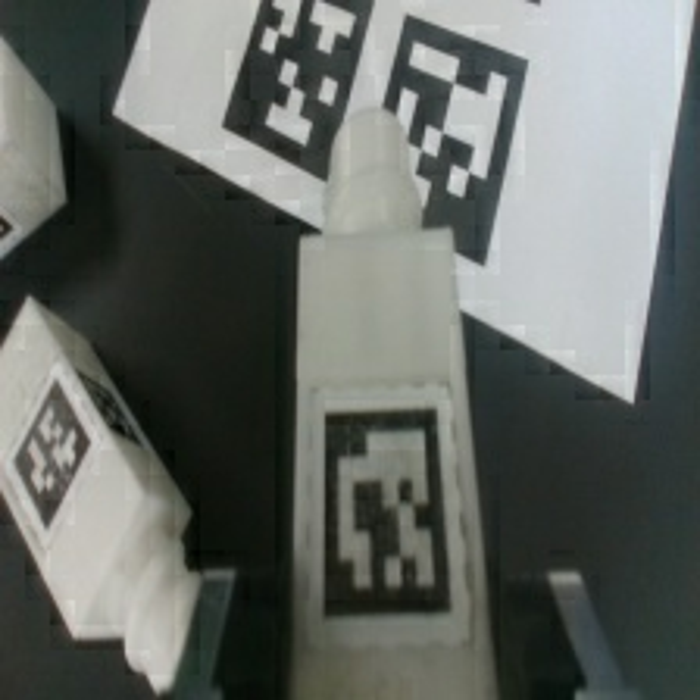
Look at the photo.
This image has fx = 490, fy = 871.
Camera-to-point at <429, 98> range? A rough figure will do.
189 mm
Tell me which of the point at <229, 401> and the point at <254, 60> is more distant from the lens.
The point at <254, 60>
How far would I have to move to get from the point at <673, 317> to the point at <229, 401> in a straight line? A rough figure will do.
149 mm
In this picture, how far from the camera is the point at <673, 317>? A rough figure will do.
157 mm
